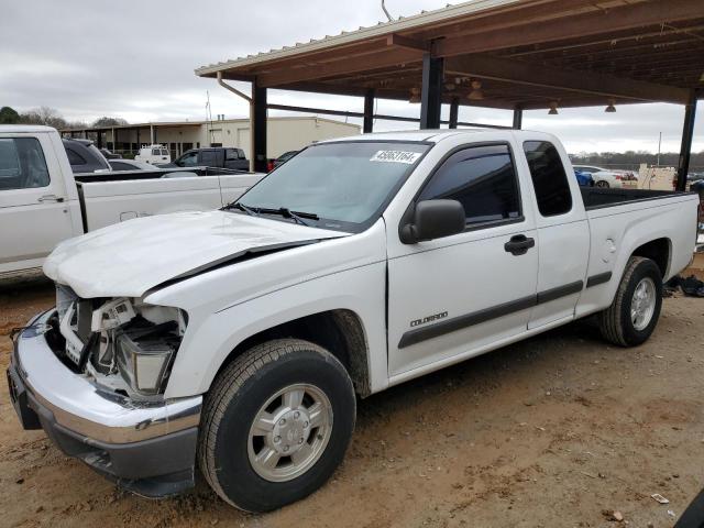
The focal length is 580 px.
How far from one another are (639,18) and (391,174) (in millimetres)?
5233

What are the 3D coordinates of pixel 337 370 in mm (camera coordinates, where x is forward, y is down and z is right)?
(2873, 526, -74)

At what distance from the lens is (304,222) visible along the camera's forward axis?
10.9ft

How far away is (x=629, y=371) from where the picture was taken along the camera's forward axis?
4.77m

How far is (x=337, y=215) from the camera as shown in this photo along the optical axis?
11.0 ft

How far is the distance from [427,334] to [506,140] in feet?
5.15

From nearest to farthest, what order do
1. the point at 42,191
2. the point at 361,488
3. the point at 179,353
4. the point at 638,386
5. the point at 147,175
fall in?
the point at 179,353, the point at 361,488, the point at 638,386, the point at 42,191, the point at 147,175

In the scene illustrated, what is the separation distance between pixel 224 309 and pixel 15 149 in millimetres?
5085

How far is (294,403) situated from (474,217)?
1672 mm

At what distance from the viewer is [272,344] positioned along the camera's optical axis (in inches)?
108

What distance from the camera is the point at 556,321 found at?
4352 mm

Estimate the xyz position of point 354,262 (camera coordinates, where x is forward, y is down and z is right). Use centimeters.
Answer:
(296, -1, 1)

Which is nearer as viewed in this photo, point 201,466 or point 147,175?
point 201,466

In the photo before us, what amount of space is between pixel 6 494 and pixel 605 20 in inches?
303

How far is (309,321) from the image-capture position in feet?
10.2

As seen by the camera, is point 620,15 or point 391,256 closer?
point 391,256

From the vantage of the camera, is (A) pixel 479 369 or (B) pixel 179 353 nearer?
(B) pixel 179 353

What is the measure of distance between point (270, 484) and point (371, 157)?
6.70 ft

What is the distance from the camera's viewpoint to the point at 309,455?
2900 mm

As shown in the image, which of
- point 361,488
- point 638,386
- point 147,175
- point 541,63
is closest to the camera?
point 361,488

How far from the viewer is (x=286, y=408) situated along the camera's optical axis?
275 centimetres

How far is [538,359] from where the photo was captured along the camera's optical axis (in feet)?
16.4

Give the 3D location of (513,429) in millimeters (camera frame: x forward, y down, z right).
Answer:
(3717, 1062, 1034)
